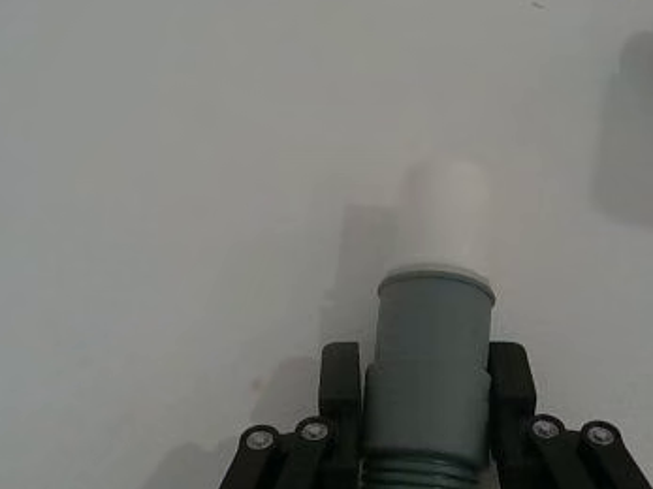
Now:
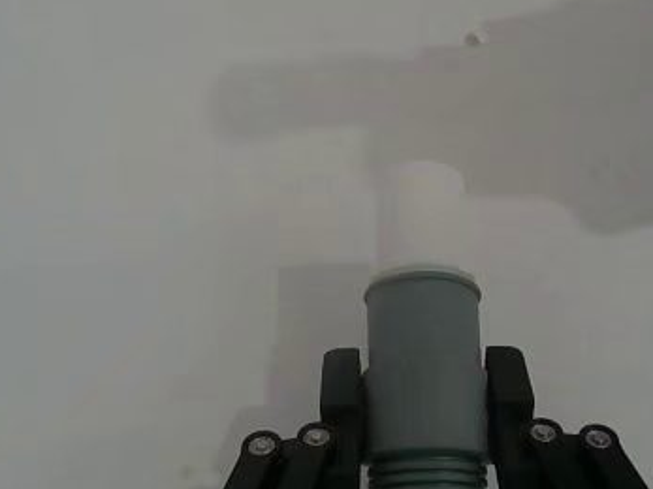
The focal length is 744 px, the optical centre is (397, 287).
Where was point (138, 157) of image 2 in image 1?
[257, 31]
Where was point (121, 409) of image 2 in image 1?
[208, 298]
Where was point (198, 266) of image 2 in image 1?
[309, 159]
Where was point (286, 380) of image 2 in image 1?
hidden
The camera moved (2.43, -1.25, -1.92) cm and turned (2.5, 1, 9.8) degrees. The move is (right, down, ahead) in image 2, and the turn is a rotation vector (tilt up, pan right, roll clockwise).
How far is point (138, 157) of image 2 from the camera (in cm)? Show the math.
In image 1: (257, 31)
Lens distortion: small
With the camera's turn undone = (257, 31) rotated by (-2.5, -1, -9.8) degrees = (207, 94)
Parallax in x = 207 - 138 = 69 px
Pixels from centre = 207 - 397 = -190 px
Depth = (focal length * move right - pixels from centre * move ahead) / parallax = (744 * 2.43 - (-190) * (-1.92)) / 69 = (1807.92 - 364.8) / 69 = 1443.12 / 69 = 20.9 cm
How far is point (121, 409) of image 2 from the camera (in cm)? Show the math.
In image 1: (208, 298)
Lens distortion: small
With the camera's turn undone = (208, 298) rotated by (-2.5, -1, -9.8) degrees = (201, 364)
Parallax in x = 201 - 121 = 80 px
Pixels from centre = 201 - 397 = -196 px
Depth = (focal length * move right - pixels from centre * move ahead) / parallax = (744 * 2.43 - (-196) * (-1.92)) / 80 = (1807.92 - 376.32) / 80 = 1431.6 / 80 = 17.9 cm
